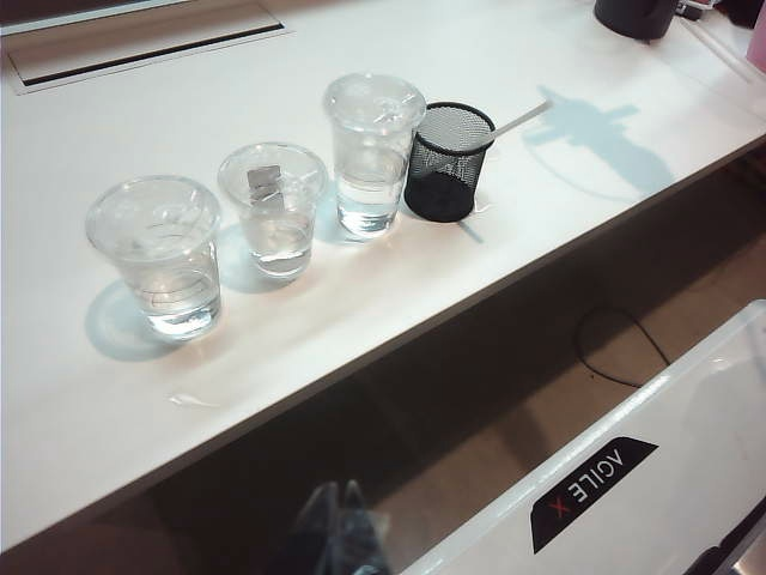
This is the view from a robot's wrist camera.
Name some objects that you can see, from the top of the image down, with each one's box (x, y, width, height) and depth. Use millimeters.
- white stick: [680, 18, 73, 66]; 950 mm
- white stick: [695, 19, 70, 62]; 945 mm
- clear plastic cup: [324, 73, 102, 164]; 486 mm
- white stick: [417, 101, 136, 76]; 567 mm
- black mesh pen holder: [405, 102, 89, 121]; 574 mm
- clear plastic cup: [218, 143, 110, 137]; 483 mm
- clear plastic cup: [86, 176, 134, 164]; 414 mm

